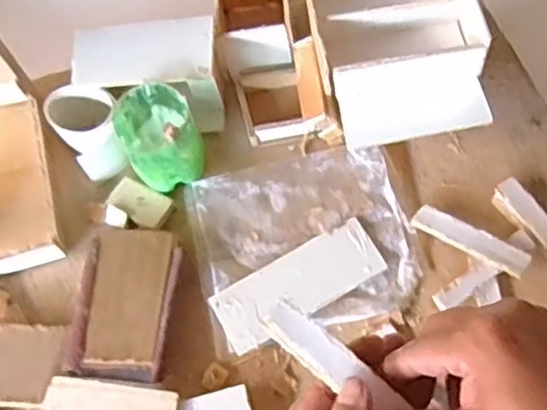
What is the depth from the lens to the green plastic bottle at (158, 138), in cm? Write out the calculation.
Opposite edges: (138, 85), (182, 185)
Actual span across the view ≈ 8.3 cm
Span in pixels = sqrt((182 - 138)^2 + (185 - 85)^2) = 109 px
Focal length ≈ 680 px
Depth = focal length * actual span / span in pixels = 680 * 8.3 / 109 = 51.8 cm
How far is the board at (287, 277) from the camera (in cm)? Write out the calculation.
Opposite edges: (221, 329), (374, 243)
Actual span across the view ≈ 13.0 cm
Span in pixels = sqrt((374 - 221)^2 + (329 - 243)^2) = 176 px
Depth = focal length * actual span / span in pixels = 680 * 13.0 / 176 = 50.2 cm
